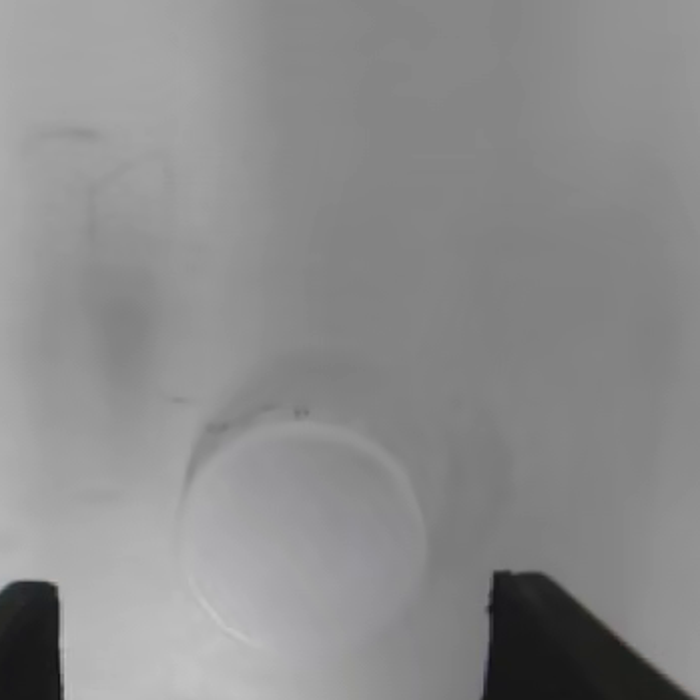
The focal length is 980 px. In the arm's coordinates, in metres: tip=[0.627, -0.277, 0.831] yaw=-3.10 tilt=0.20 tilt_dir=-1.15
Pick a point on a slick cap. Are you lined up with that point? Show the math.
Slick cap: pixel (303, 532)
Spot straight below the gripper: (291, 541)
Error right in the picture ≈ 0.002 m
Error up in the picture ≈ 0.001 m
Picture right, in the arm's axes = (cos(yaw), sin(yaw)) = (cos(-3.10), sin(-3.10)) = (-0.999, -0.042)
Picture up, in the arm's axes = (-sin(yaw), cos(yaw)) = (0.042, -0.999)
Move = error right · picture right + error up · picture up = 0.002 · (-0.999, -0.042) + 0.001 · (0.042, -0.999) = (-0.002, -0.001) m
Goal = tip + move = (0.627, -0.277) + (-0.002, -0.001) = (0.625, -0.278) m
Distance to move = √((-0.002)² + (-0.001)²) = 0.002 m
Lined up (within 0.02 m)? 0.002 < 0.02, so yes
